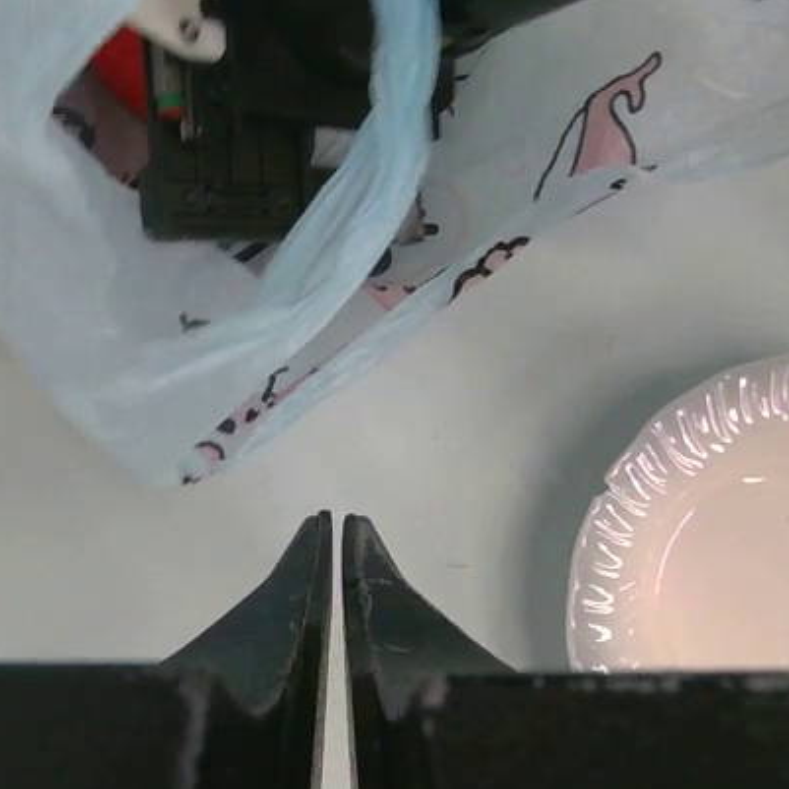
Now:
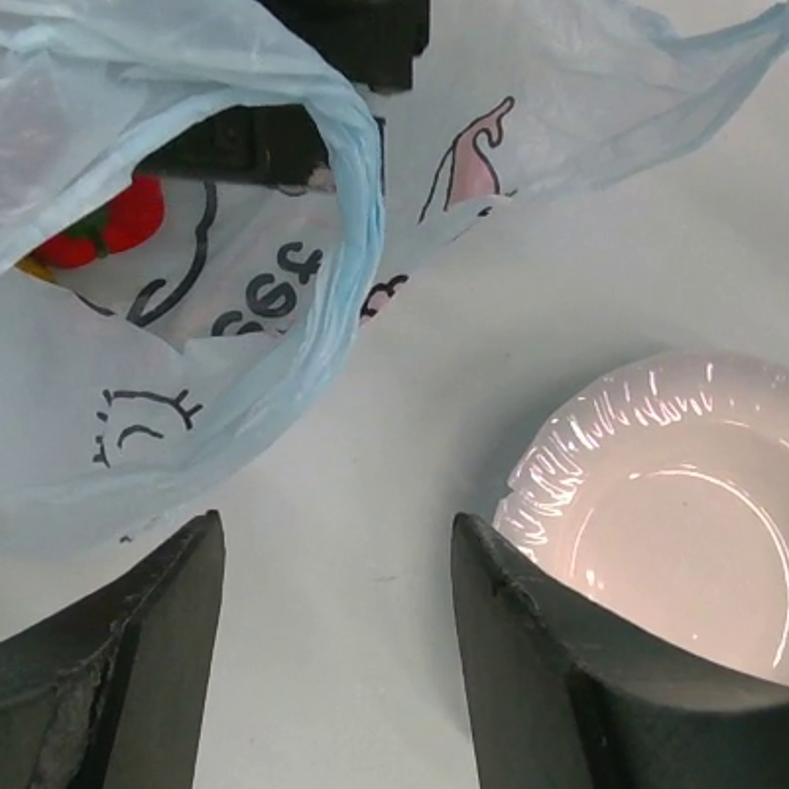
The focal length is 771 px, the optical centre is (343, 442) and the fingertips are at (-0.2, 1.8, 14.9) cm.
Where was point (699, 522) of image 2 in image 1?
out of view
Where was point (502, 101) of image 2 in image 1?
[648, 57]
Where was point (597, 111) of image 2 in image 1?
[762, 70]
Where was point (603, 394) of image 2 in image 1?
[718, 391]
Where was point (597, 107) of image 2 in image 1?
[762, 65]
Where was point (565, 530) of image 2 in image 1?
[657, 534]
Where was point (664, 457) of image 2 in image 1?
[774, 466]
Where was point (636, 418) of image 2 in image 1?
[749, 420]
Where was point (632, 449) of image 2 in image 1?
[741, 454]
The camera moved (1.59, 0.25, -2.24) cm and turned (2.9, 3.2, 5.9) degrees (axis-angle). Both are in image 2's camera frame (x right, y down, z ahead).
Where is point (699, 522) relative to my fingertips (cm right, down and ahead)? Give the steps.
In image 1: out of view, so can't triangulate
Estimated depth ≈ 35.5 cm
Right of the camera = (x - centre x) × depth / focal length = (699 - 343) × 35.5 / 771 = 16.4 cm
Down from the camera = (y - centre y) × depth / focal length = (522 - 442) × 35.5 / 771 = 3.7 cm
From the fingertips = (right, down, depth) - fingertips = (16.4, 3.7, 35.5) - (-0.2, 1.8, 14.9) = (16.6, 1.9, 20.6) cm
Between the fingers? no
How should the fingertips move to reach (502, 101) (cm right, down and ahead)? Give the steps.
In image 1: (648, 57)
Lens distortion: small
With the camera's turn undone = (648, 57) rotated by (-2.9, -3.2, -5.9) degrees = (556, 85)
Disparity in x = 556 - 502 = 54 px
Pixels from centre = 556 - 343 = 213 px
Depth = (focal length × move right - pixels from centre × move ahead) / disparity = (771 × 1.59 - 213 × (-2.24)) / 54 = (1225.89 - (-477.12)) / 54 = 1703.01 / 54 = 31.5 cm
Right of the camera ≈ 6.6 cm
Down from the camera ≈ -14.1 cm
From the fingertips = (right, down, depth) - fingertips = (6.6, -14.1, 31.5) - (-0.2, 1.8, 14.9) = (6.8, -15.9, 16.6) cm
Between the fingers? no
